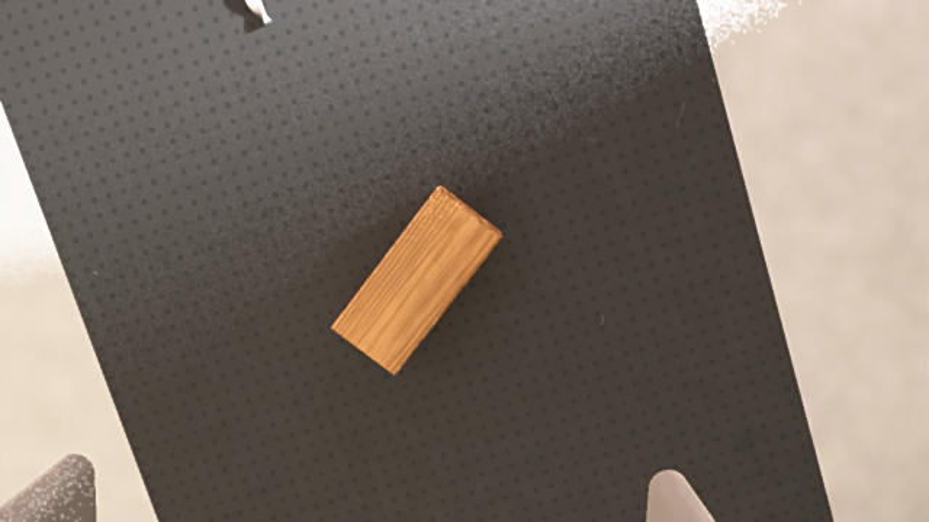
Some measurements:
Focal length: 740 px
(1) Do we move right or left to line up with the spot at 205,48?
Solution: To line up with the spot at 205,48, the gripper must shift left.
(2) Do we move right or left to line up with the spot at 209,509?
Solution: To line up with the spot at 209,509, the gripper must shift left.
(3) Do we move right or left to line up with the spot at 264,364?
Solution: To line up with the spot at 264,364, the gripper must shift left.
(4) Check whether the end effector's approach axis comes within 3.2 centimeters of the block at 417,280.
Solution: yes
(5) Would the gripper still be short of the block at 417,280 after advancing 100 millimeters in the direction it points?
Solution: yes
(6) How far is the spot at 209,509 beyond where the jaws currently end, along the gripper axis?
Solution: Only counting the approach direction, the spot at 209,509 is forward of the fingertip plane by 0.291 meters.
